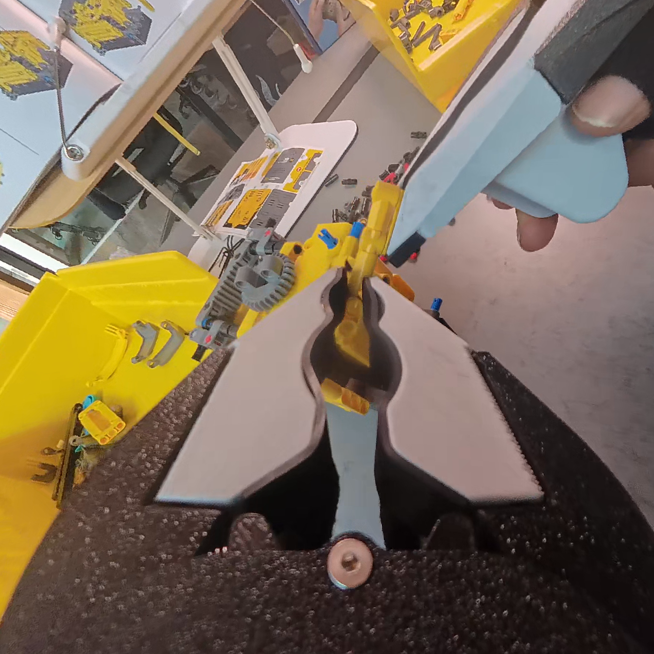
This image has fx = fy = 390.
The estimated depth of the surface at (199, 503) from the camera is 0.067 metres.
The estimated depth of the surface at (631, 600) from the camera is 0.050 metres.
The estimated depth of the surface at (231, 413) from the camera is 0.082 metres.
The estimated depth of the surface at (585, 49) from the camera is 0.087 metres.
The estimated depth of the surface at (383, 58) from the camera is 0.450 metres.
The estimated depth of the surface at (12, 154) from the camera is 0.289 metres.
